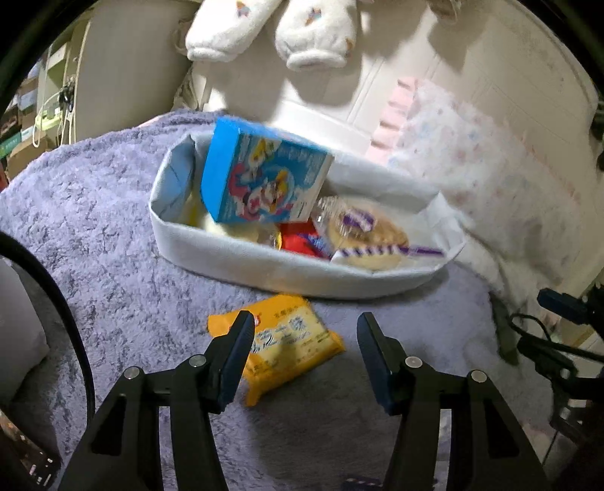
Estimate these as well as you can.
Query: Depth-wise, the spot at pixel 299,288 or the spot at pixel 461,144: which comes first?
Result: The spot at pixel 299,288
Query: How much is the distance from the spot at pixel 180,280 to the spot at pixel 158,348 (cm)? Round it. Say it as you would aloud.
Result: Seven centimetres
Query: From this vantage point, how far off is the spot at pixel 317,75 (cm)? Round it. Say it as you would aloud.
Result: Forty-two centimetres
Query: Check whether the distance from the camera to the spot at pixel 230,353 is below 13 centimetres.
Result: Yes
